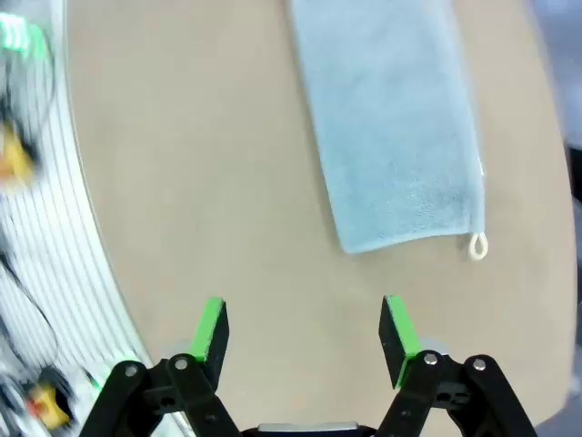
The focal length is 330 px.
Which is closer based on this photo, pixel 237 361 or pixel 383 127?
pixel 383 127

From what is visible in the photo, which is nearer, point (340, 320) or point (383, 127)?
point (383, 127)

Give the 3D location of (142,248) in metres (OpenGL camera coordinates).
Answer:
(-0.176, -0.027, -0.360)

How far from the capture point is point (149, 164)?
345mm

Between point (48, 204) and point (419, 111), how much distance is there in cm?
63.5

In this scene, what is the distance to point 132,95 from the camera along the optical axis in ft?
1.094

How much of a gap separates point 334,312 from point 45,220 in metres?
0.557

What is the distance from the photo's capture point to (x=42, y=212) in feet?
1.685

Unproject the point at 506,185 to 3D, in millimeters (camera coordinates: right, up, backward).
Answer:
(251, 46, -328)

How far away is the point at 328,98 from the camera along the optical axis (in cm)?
32.4

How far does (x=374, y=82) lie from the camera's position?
31.9cm

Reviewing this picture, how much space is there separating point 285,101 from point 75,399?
0.725 m

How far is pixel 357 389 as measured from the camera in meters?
0.371

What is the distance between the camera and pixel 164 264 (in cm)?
36.2

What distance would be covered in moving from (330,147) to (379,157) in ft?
0.171

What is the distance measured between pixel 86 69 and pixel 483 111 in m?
0.484

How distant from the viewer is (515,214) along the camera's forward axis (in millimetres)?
332

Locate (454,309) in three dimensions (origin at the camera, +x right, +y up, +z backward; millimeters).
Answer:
(192, -101, -351)

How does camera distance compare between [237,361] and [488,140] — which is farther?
[237,361]

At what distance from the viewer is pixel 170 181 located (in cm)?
34.7

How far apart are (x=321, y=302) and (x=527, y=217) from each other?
0.273m
